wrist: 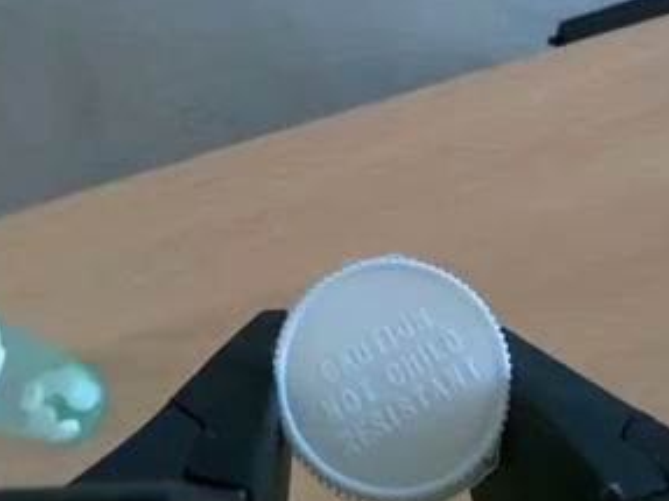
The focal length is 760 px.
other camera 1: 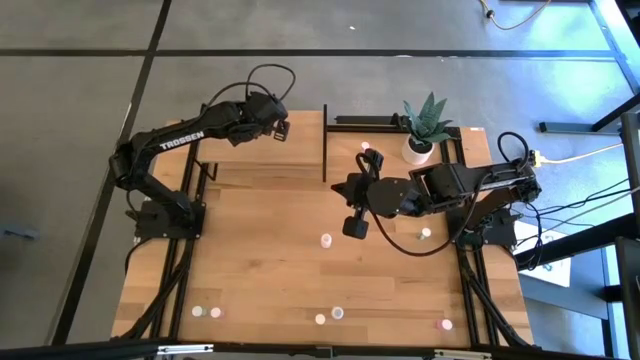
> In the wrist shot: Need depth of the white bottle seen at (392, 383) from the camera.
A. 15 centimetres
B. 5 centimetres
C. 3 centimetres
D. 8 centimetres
D. 8 centimetres
